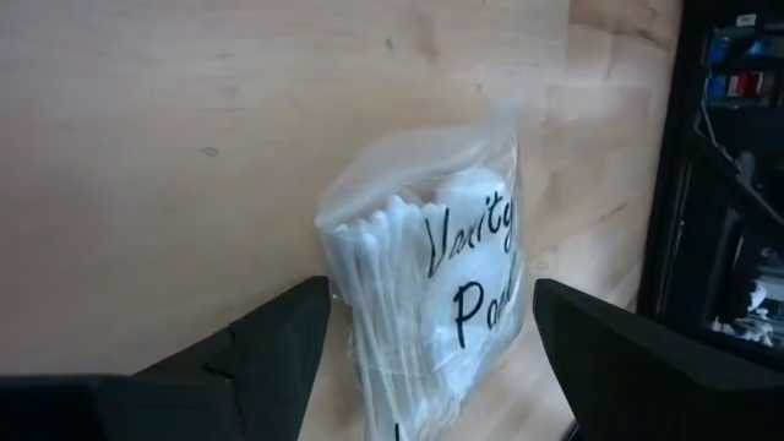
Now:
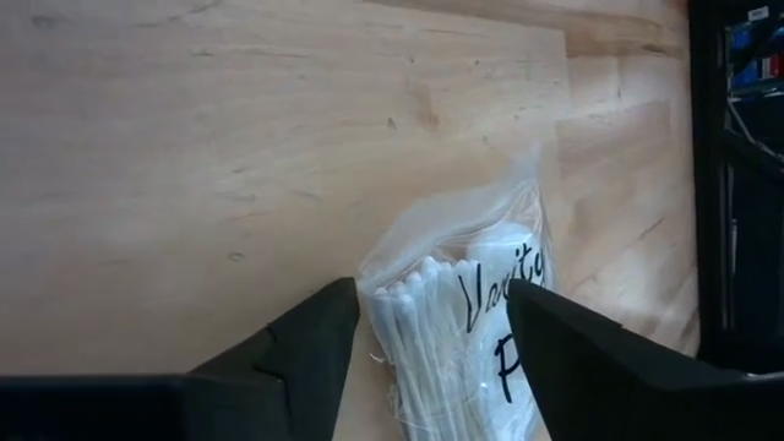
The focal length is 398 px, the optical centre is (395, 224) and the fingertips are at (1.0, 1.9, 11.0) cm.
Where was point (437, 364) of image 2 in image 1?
[395, 307]
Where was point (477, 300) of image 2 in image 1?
[441, 246]
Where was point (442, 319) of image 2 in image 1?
[404, 262]
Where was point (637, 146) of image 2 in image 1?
[615, 129]
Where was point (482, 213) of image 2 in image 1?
[457, 156]
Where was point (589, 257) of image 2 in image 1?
[555, 228]
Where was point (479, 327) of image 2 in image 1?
[441, 273]
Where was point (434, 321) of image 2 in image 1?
[395, 264]
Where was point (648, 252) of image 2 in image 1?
[605, 235]
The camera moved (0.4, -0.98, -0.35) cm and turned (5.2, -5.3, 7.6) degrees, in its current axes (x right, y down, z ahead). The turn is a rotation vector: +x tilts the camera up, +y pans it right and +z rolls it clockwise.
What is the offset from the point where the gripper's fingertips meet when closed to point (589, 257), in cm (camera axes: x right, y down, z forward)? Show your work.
Match in image 1: (555, 228)
Lens distortion: small
With the camera's turn undone = (555, 228) rotated by (-5.2, 5.3, -7.6) degrees = (601, 240)
Shift in y = 240 - 257 = -17 px
Pixels from centre = 240 - 224 = 16 px
Depth = (focal length * move down - pixels from centre * move ahead) / shift = (398 * (-0.98) - 16 * (-0.35)) / (-17) = (-390.04 - (-5.6)) / (-17) = -384.44 / (-17) = 22.6 cm
Right of the camera = (x - centre x) * depth / focal length = (589 - 395) * 22.6 / 398 = 11.0 cm
Down from the camera = (y - centre y) * depth / focal length = (257 - 224) * 22.6 / 398 = 1.9 cm
Offset = (right, down, depth) - fingertips = (11.0, 1.9, 22.6) - (1.0, 1.9, 11.0) = (10.0, 0.0, 11.6) cm
Would the fingertips close on that exact spot? no
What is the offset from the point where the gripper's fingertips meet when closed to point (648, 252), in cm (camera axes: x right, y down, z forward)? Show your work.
Match in image 1: (605, 235)
Lens distortion: small, but the parallax is too slight for a reliable depth
Estimated depth ≈ 29.1 cm
Right of the camera ≈ 18.7 cm
Down from the camera ≈ 2.1 cm
Offset = (right, down, depth) - fingertips = (18.7, 2.1, 29.1) - (1.0, 1.9, 11.0) = (17.7, 0.2, 18.1) cm
Would the fingertips close on that exact spot? no
